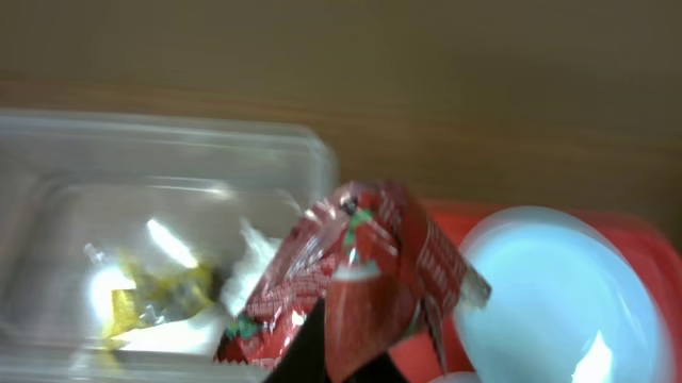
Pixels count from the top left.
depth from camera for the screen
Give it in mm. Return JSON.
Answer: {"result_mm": null}
Where in the image do you see the yellow wrapper, and how far from the camera (in mm)? Return JSON.
Answer: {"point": [158, 296], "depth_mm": 310}
